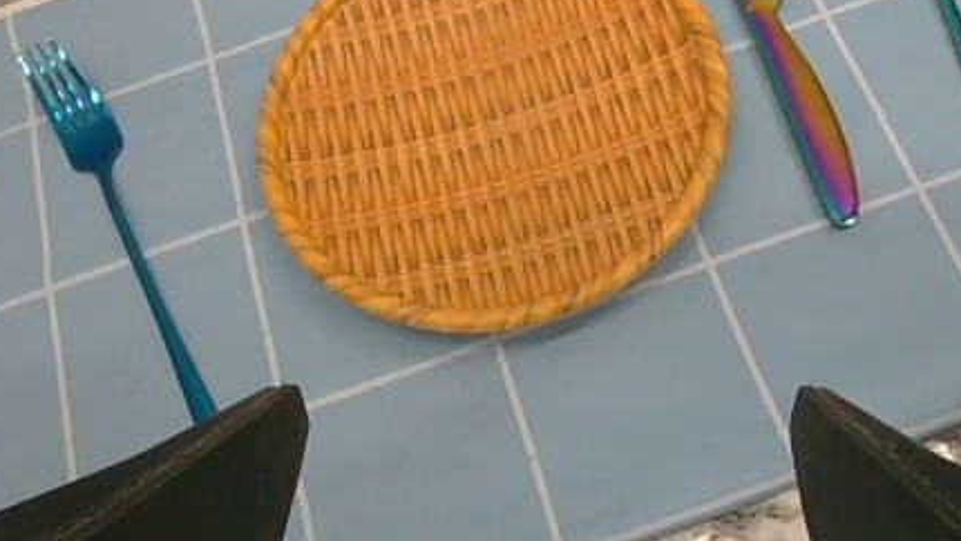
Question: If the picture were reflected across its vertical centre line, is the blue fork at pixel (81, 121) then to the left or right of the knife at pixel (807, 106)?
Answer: right

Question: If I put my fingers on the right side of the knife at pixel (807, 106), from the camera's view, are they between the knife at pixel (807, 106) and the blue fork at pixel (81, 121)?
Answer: no

